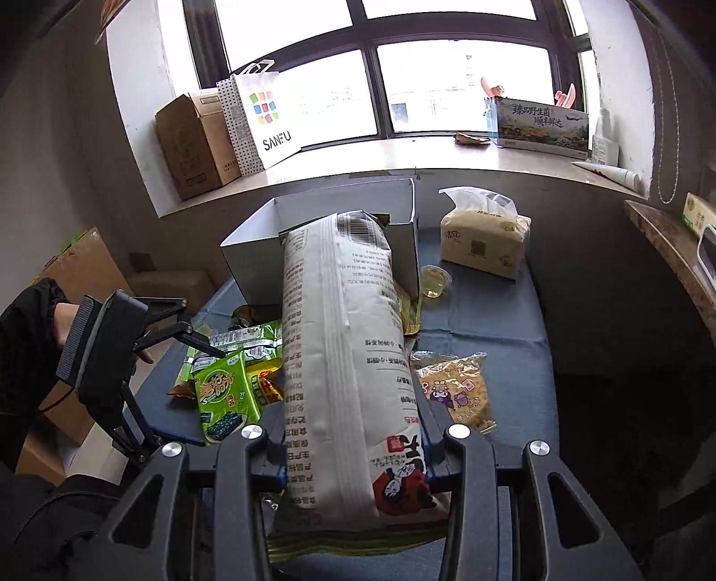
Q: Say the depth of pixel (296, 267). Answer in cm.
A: approximately 12.0 cm
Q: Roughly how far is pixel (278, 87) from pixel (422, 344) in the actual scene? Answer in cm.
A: approximately 114.3 cm
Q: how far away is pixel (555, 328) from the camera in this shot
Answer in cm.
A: approximately 59.0 cm
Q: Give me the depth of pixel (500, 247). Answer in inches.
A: approximately 13.9 in
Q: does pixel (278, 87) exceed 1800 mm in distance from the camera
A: no
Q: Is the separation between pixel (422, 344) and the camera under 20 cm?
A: no
